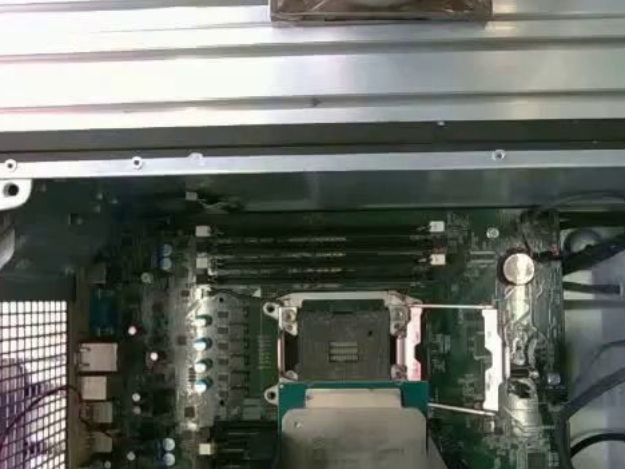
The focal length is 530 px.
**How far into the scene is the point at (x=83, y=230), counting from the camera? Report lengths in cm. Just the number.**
28.1

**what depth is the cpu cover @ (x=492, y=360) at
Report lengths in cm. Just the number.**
33.2

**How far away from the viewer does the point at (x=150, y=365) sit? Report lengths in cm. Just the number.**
34.1

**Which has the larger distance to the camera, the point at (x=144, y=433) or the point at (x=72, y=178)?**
point at (x=144, y=433)

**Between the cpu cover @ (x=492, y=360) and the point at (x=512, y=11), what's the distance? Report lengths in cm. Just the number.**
24.7

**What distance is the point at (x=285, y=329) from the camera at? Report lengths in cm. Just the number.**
34.0

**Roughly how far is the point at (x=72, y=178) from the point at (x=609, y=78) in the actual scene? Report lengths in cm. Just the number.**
35.1

